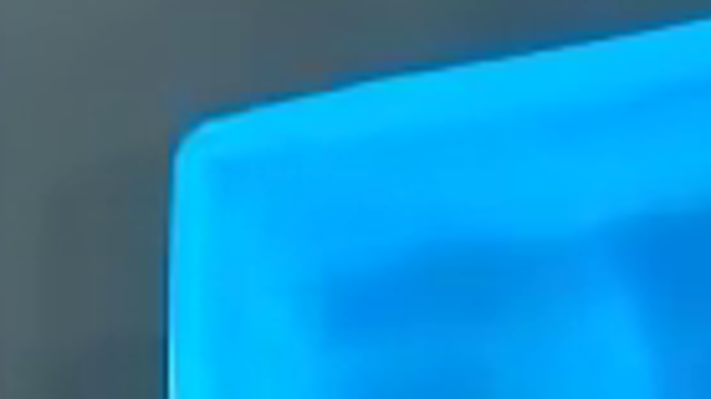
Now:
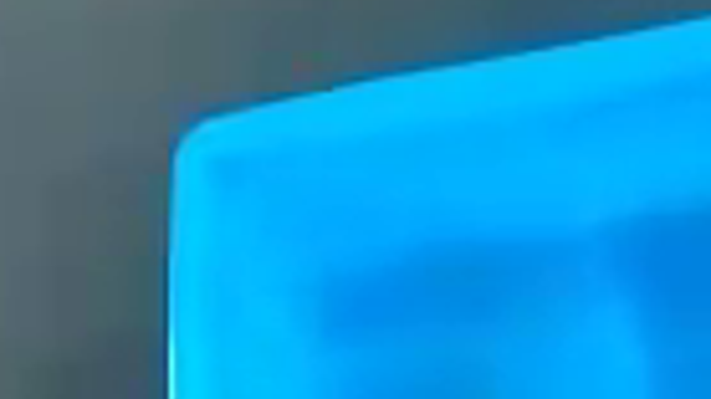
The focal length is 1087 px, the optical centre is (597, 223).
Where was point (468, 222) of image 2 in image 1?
[469, 222]
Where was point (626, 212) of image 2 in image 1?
[627, 212]
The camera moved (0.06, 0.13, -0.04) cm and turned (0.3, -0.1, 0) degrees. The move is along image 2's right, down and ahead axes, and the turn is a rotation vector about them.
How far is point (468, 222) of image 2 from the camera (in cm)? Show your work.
Match in image 1: (469, 222)
Lens distortion: small
With the camera's turn undone = (469, 222) rotated by (-0.3, 0.1, 0) degrees = (471, 228)
Disparity in y = 228 - 222 = 6 px, too small to triangulate
Estimated depth ≈ 26.1 cm
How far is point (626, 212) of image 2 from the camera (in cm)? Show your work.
Match in image 1: (627, 212)
Lens distortion: small
With the camera's turn undone = (627, 212) rotated by (-0.3, 0.1, 0) degrees = (629, 218)
Disparity in y = 218 - 212 = 6 px, too small to triangulate
Estimated depth ≈ 27.0 cm
